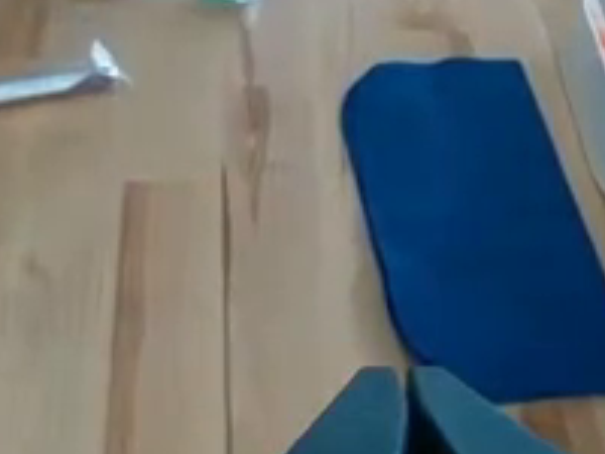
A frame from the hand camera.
Input: Depth reading at the surface at (37,346)? A rough figure will do. Write numbers in words.
Output: fifteen inches
Input: For this image, determine the depth of the surface at (482,101). A rough figure will do. Write numbers in words.
Output: nineteen inches
Input: Checking: how far is the surface at (255,101) from my camera right now? A rough figure will do. Write numbers in words.
Output: nineteen inches
Input: Please tell me the depth of the surface at (101,1) as seen from the camera. A rough figure will do. Write numbers in words.
Output: twenty inches
Input: How far is the surface at (101,1) located from the surface at (567,183)? A rough figure will do. Write numbers in words.
Output: ten inches
